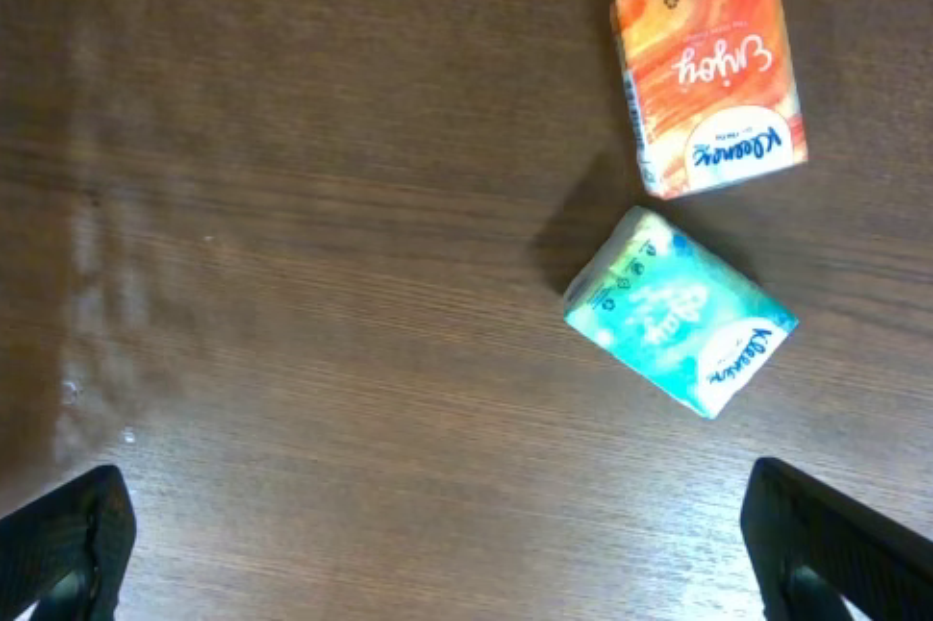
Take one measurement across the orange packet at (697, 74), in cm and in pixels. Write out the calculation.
Physical span ≈ 5.5 cm
Opposite edges: (625, 87), (790, 59)
Apparent span = sqrt((790 - 625)^2 + (87 - 59)^2) = 167 px
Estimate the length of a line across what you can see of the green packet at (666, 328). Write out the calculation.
Physical span ≈ 5.2 cm
Opposite edges: (636, 370), (717, 258)
Apparent span = sqrt((717 - 636)^2 + (370 - 258)^2) = 138 px
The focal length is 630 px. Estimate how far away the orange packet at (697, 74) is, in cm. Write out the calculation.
Distance = focal length * physical span / apparent span = 630 * 5.5 / 167 = 20.7 cm
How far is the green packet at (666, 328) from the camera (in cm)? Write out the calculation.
Distance = focal length * physical span / apparent span = 630 * 5.2 / 138 = 23.7 cm
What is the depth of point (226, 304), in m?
0.279
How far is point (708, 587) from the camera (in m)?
0.297
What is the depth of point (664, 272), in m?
0.232
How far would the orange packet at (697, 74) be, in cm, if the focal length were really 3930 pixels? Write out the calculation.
Distance = focal length * physical span / apparent span = 3930 * 5.5 / 167 = 129.4 cm
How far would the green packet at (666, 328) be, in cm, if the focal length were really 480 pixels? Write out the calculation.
Distance = focal length * physical span / apparent span = 480 * 5.2 / 138 = 18.1 cm
